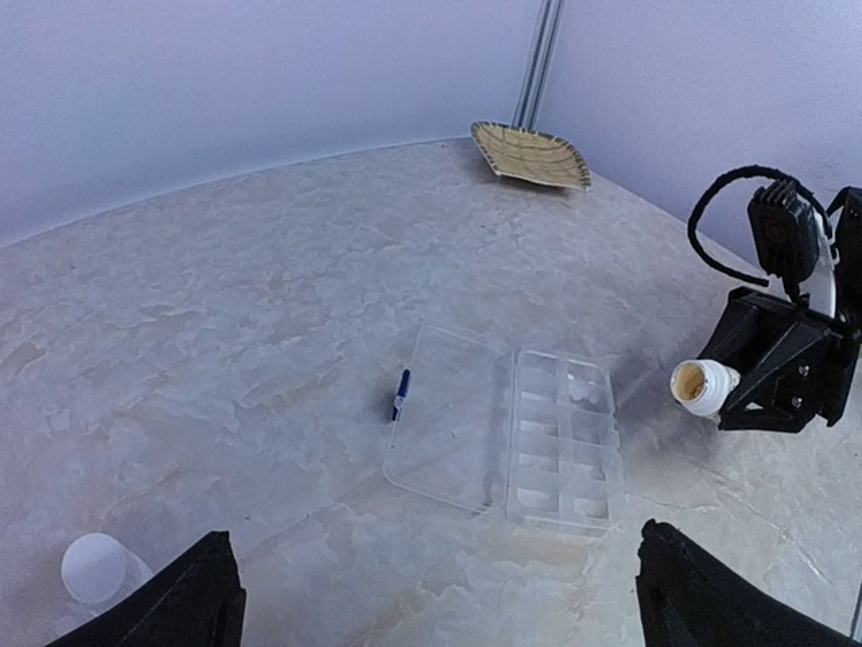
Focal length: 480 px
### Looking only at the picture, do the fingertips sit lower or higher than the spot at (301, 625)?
higher

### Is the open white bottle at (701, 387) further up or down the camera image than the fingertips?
up

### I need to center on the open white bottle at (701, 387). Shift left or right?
right

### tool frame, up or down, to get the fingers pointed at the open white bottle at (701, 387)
down

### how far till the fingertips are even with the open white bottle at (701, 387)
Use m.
roughly 0.114 meters

